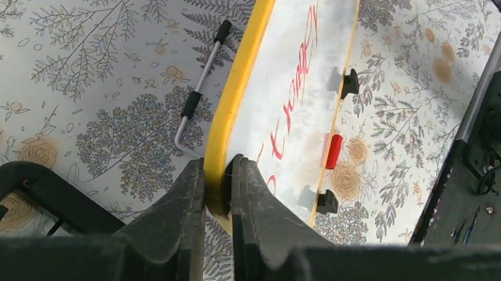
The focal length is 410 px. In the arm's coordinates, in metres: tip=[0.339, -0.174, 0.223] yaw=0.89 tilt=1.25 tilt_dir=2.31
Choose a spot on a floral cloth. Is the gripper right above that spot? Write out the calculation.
Floral cloth: at (32, 4)
Spot straight below the gripper: (118, 220)
Gap right in the image: about -0.092 m
Gap up in the image: about 0.177 m
Image right, in the arm's axes = (cos(yaw), sin(yaw)) = (cos(0.89), sin(0.89)) = (0.629, 0.777)
Image up, in the arm's axes = (-sin(yaw), cos(yaw)) = (-0.777, 0.629)
Move = gap right * image right + gap up * image up = -0.092 * (0.629, 0.777) + 0.177 * (-0.777, 0.629) = (-0.195, 0.040) m
Target = tip + move = (0.339, -0.174) + (-0.195, 0.040) = (0.144, -0.134) m
Distance to move = sqrt((-0.195)^2 + 0.040^2) = 0.199 m
Lined up (within 0.02 m)? 0.199 >= 0.02, so no
